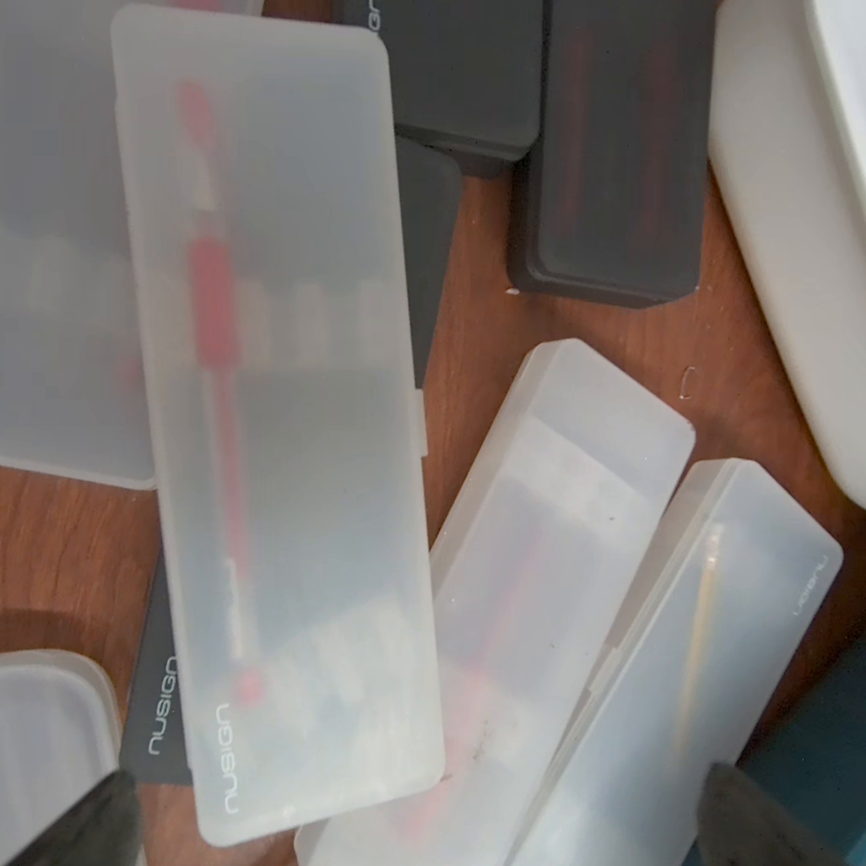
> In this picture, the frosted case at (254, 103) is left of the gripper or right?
left
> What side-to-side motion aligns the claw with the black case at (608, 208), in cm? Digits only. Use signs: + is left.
-7
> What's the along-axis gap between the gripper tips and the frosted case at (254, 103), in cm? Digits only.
11
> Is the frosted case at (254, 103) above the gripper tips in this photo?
yes
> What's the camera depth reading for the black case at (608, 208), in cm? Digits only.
20
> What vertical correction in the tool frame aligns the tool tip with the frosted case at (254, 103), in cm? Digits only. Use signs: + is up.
10
